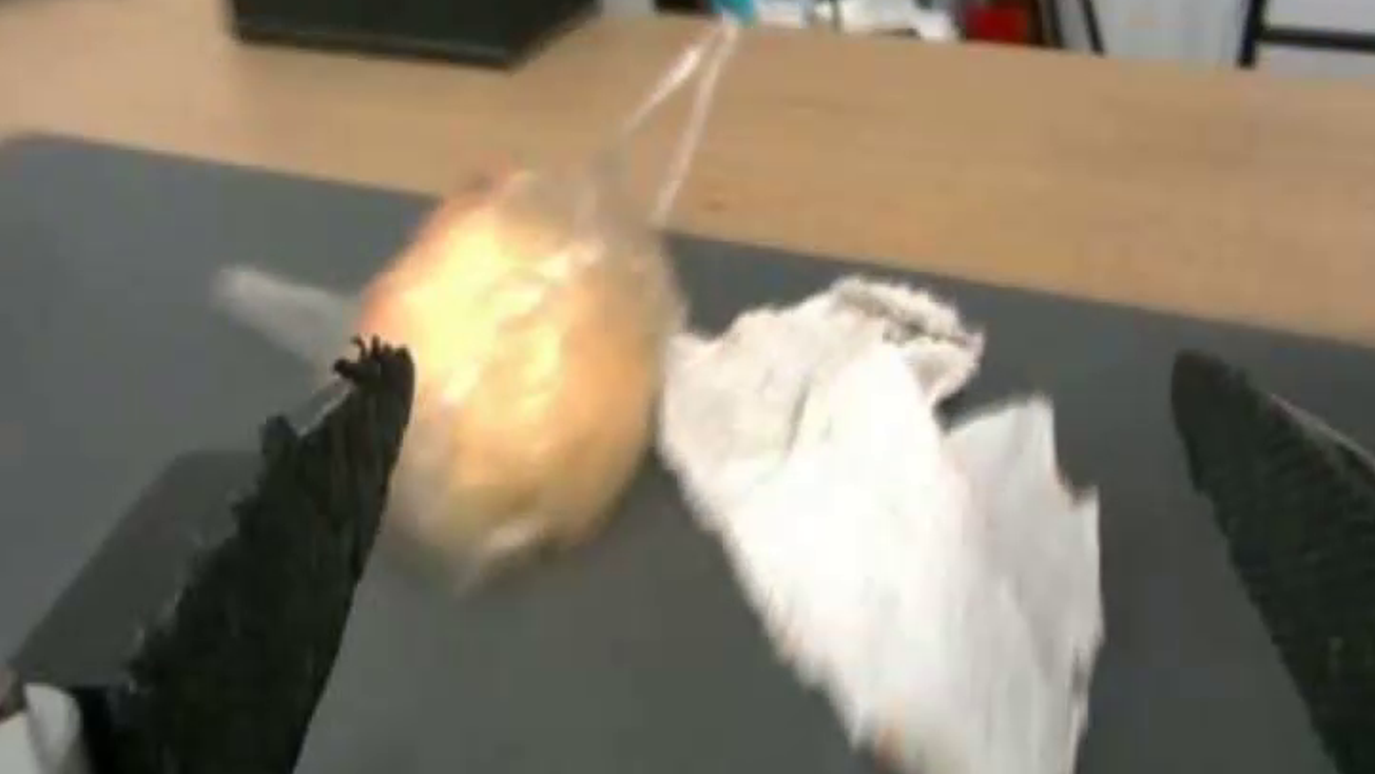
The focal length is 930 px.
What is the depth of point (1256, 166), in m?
0.41
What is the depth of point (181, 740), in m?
0.08
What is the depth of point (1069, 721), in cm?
19.3
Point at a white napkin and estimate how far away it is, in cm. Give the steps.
Pixel: (915, 561)
Edge pixels: (783, 655), (1063, 485)
Apparent size = sqrt((1063 - 783)^2 + (655 - 485)^2) = 328 px
Actual size ≈ 8.0 cm
Distance = focal length * actual size / apparent size = 930 * 8.0 / 328 = 22.7 cm
